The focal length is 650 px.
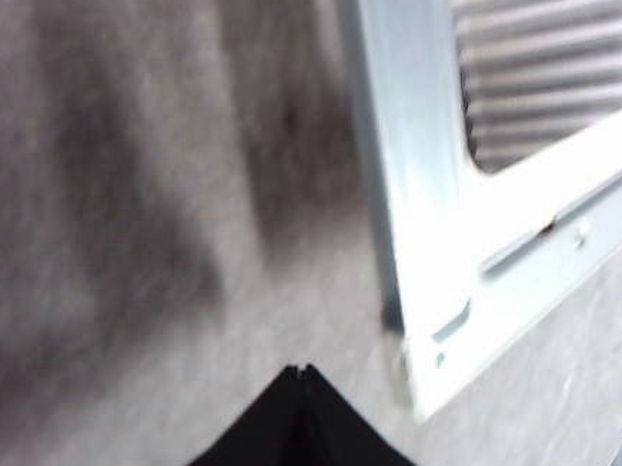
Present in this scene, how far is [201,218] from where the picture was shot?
146 millimetres

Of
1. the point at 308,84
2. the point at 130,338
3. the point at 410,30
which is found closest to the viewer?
the point at 410,30

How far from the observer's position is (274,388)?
0.117 meters

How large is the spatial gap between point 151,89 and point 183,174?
19 mm

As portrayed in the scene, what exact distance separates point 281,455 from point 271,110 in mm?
89

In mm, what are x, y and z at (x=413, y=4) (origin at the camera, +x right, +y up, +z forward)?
(17, 39, 114)

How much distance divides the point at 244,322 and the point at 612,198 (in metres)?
0.119

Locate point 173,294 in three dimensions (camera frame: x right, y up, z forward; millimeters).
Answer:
(-30, -13, 141)

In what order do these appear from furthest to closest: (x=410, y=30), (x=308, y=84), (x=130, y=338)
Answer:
(x=308, y=84), (x=130, y=338), (x=410, y=30)

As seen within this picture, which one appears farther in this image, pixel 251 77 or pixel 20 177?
pixel 251 77

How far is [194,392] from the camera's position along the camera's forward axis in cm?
14.7

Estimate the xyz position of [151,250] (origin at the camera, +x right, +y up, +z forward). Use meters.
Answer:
(-0.034, -0.004, 0.137)

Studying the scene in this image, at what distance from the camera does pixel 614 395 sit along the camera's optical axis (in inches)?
14.55

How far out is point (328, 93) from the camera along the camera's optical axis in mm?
173

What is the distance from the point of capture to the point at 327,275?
179 mm

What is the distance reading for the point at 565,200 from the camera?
17.8 cm

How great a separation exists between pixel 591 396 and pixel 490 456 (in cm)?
11.2

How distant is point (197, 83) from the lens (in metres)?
0.142

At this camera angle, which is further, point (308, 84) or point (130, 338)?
point (308, 84)

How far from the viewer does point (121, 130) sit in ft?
0.426

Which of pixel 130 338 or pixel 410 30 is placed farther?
pixel 130 338

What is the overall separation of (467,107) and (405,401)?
126 millimetres

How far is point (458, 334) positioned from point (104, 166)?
3.09 inches
